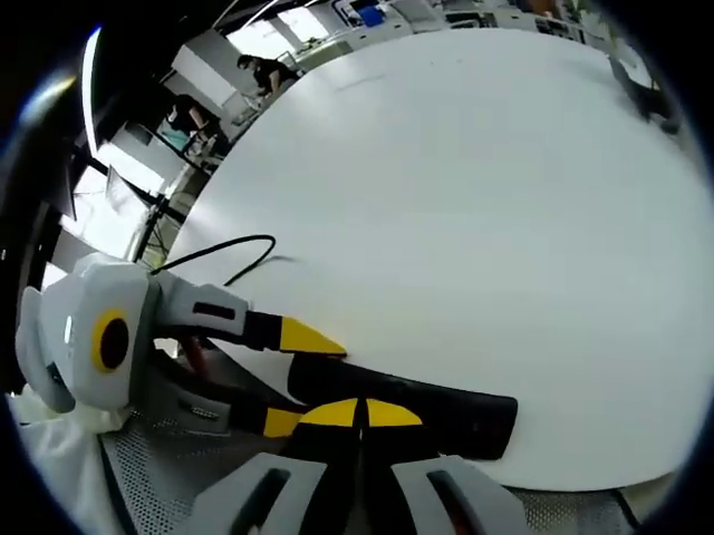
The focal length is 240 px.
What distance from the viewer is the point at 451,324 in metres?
0.138

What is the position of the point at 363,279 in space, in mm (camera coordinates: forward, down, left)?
(181, -5, -3)

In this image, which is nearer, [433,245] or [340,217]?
[433,245]

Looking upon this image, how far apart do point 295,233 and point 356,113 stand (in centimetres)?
23.8

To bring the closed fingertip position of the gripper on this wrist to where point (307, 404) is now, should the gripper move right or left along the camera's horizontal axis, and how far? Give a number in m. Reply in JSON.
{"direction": "left", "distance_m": 0.047}

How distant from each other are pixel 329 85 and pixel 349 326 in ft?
2.113

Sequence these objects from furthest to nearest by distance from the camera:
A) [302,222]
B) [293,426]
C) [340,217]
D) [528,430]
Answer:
[302,222] → [340,217] → [293,426] → [528,430]

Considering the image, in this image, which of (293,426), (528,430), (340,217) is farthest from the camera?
(340,217)

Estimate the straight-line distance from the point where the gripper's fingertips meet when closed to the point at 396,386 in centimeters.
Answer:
1.1

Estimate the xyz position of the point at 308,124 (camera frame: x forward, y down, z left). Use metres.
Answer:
(0.374, -0.315, 0.098)

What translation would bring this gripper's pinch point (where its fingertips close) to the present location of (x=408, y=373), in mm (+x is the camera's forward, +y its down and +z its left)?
(11, 0, -20)

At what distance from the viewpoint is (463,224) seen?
6.21 inches

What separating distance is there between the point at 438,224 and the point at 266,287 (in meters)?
0.178

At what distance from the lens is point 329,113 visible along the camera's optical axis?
0.353 m

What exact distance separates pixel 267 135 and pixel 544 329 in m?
0.651

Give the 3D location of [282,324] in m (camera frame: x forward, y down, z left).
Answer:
(0.136, 0.024, 0.046)

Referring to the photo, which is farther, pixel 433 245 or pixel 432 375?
pixel 433 245

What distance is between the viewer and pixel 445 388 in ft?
0.366

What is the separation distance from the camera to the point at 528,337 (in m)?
0.111

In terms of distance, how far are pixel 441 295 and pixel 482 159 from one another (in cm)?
13.4

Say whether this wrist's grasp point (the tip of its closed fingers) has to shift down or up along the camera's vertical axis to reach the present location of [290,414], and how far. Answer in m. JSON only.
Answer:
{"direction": "down", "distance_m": 0.024}

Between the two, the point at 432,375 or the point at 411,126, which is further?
the point at 411,126

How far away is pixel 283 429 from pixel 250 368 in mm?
98

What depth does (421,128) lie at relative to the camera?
22.0cm

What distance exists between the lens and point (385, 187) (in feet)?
0.681

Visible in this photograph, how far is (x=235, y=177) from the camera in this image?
0.445 meters

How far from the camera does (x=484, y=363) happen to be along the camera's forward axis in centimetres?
11.9
